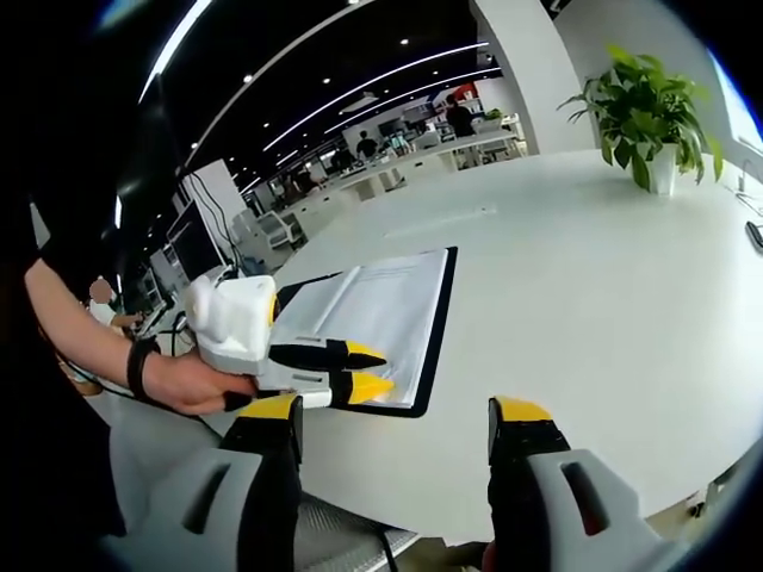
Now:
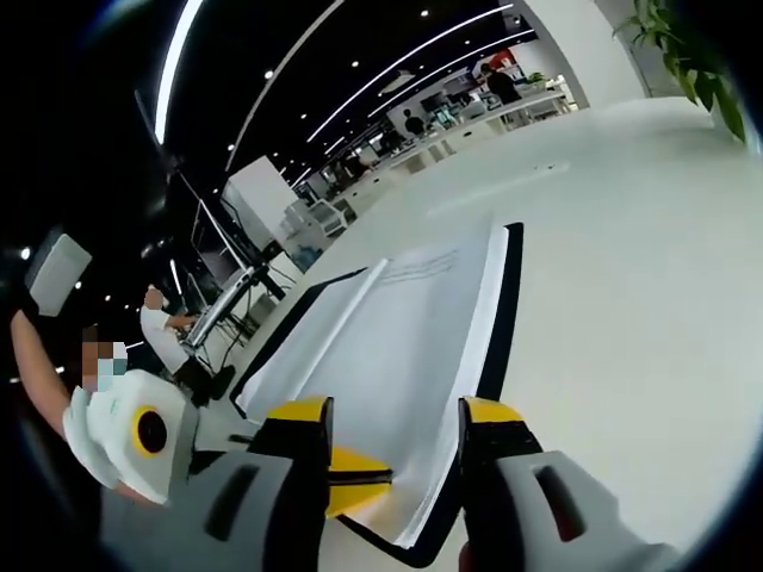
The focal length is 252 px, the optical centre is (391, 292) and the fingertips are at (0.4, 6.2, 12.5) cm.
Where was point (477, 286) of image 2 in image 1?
[433, 286]
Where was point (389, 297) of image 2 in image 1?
[369, 289]
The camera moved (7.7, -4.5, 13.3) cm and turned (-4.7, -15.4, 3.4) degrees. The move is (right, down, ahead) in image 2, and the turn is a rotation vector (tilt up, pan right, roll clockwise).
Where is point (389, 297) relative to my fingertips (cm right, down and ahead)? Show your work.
Same point in image 1: (369, 289)
Lens distortion: small
Corrected for the turn = (369, 289) rotated by (4.7, 15.4, -3.4) degrees = (437, 267)
Parallax in x = 437 - 389 = 48 px
Pixels from centre = 437 - 391 = 46 px
Depth = (focal length * move right - pixels from centre * move ahead) / parallax = (252 * 7.7 - 46 * 13.3) / 48 = (1940.4 - 611.8) / 48 = 1328.6 / 48 = 27.7 cm
Right of the camera = (x - centre x) * depth / focal length = (389 - 391) * 27.7 / 252 = -0.2 cm
Down from the camera = (y - centre y) * depth / focal length = (297 - 292) * 27.7 / 252 = 0.5 cm
Offset = (right, down, depth) - fingertips = (-0.2, 0.5, 27.7) - (0.4, 6.2, 12.5) = (-0.6, -5.7, 15.2) cm
If I closed now, would that point be between the fingertips? no
